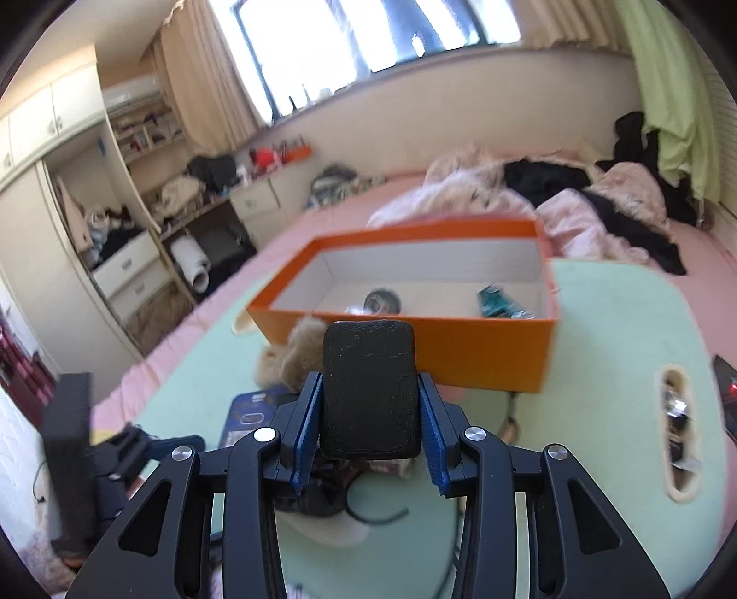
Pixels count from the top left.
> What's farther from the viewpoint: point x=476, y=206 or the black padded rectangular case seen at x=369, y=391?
point x=476, y=206
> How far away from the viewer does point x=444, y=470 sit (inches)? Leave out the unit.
2.6
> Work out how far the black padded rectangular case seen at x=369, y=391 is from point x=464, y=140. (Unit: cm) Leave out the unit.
135.3
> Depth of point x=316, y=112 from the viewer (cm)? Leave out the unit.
129.1
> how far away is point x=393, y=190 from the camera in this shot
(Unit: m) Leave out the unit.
1.220
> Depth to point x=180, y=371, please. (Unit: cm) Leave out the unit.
31.5
